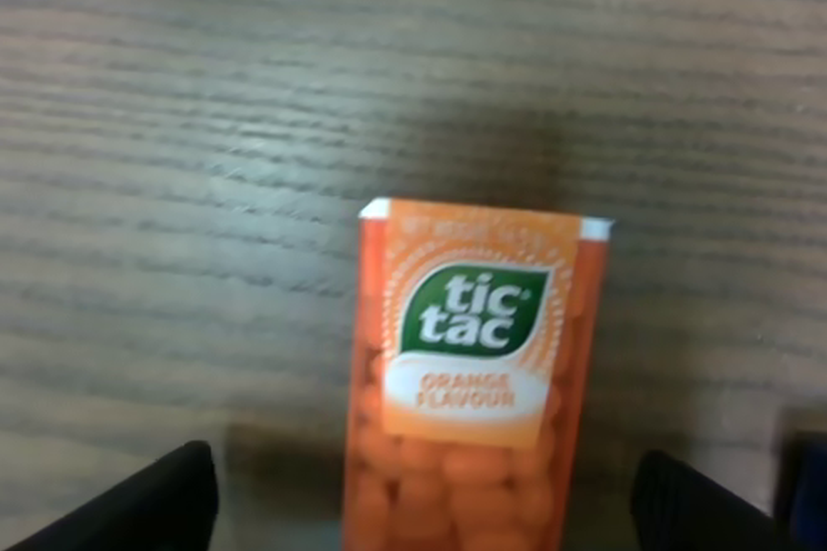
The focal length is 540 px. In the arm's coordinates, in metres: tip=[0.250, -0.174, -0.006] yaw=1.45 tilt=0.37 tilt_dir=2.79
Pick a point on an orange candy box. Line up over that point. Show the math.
Orange candy box: at (474, 381)
Spot straight below the gripper: (414, 482)
Gap right in the image ≈ 0.007 m
Gap up in the image ≈ 0.024 m
Image right, in the arm's axes = (cos(yaw), sin(yaw)) = (cos(1.45), sin(1.45)) = (0.121, 0.993)
Image up, in the arm's axes = (-sin(yaw), cos(yaw)) = (-0.993, 0.121)
Move = gap right * image right + gap up * image up = 0.007 * (0.121, 0.993) + 0.024 * (-0.993, 0.121) = (-0.023, 0.010) m
Goal = tip + move = (0.250, -0.174) + (-0.023, 0.010) = (0.227, -0.164) m
Distance to move = sqrt((-0.023)^2 + 0.010^2) = 0.025 m
Lined up already (within 0.02 m)? 0.025 >= 0.02, so no
